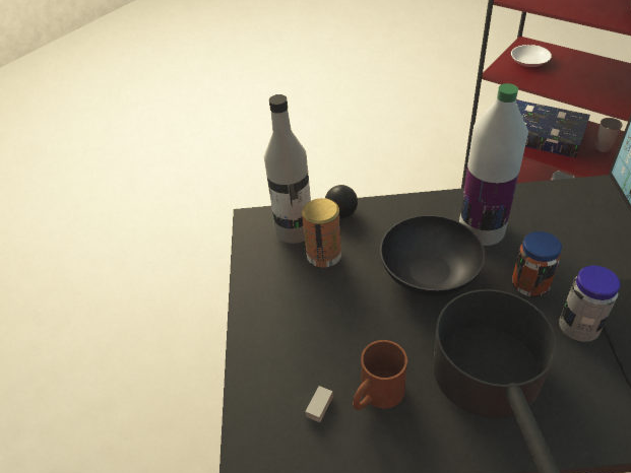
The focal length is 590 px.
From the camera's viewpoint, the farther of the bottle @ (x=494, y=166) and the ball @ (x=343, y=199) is the ball.
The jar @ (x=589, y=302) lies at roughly 0.878 m from the camera.
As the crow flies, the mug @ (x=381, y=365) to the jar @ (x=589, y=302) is 0.327 m.
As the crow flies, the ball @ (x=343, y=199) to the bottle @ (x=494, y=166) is 0.295 m.
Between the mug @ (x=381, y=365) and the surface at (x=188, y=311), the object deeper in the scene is the surface at (x=188, y=311).
